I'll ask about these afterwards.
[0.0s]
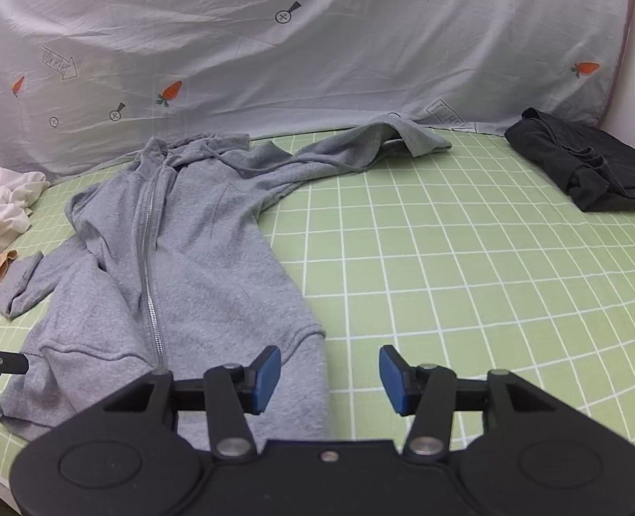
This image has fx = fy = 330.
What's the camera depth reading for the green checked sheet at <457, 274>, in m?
~0.299 m.
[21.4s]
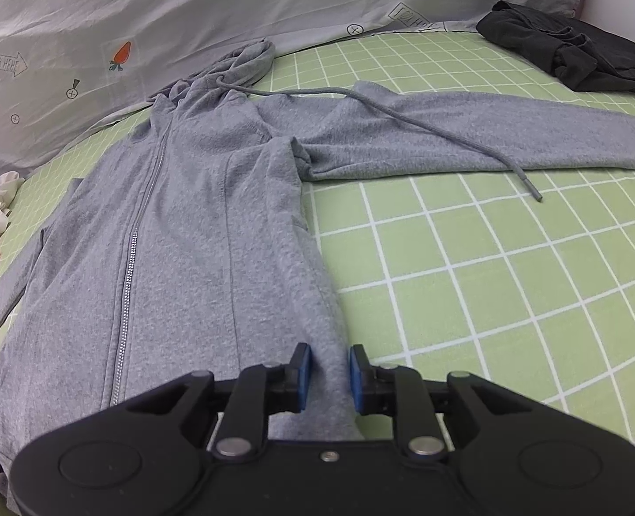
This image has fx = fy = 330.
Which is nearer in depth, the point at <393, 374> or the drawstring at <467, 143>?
The point at <393, 374>.
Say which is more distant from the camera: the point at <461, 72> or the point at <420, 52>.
The point at <420, 52>.
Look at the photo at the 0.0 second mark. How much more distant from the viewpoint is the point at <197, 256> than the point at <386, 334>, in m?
~0.075 m.
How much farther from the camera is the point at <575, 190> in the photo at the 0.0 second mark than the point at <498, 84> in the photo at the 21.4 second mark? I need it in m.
0.054 m.
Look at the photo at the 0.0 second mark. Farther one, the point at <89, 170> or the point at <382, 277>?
The point at <89, 170>.
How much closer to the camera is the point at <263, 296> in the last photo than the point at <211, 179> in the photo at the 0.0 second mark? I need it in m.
0.231 m.
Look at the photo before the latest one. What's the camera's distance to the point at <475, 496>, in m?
~0.037 m.
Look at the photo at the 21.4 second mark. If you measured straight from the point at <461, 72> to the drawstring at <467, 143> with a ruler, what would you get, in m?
~0.189 m.
